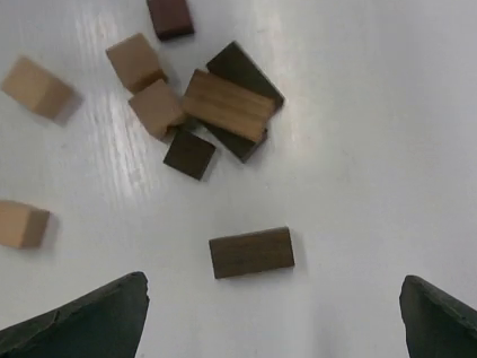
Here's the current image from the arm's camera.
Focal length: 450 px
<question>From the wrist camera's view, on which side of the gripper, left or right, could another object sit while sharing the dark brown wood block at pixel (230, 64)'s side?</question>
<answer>left</answer>
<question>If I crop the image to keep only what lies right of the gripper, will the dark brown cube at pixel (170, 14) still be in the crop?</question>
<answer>no</answer>
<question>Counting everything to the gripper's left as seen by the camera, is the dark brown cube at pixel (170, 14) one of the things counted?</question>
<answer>yes</answer>
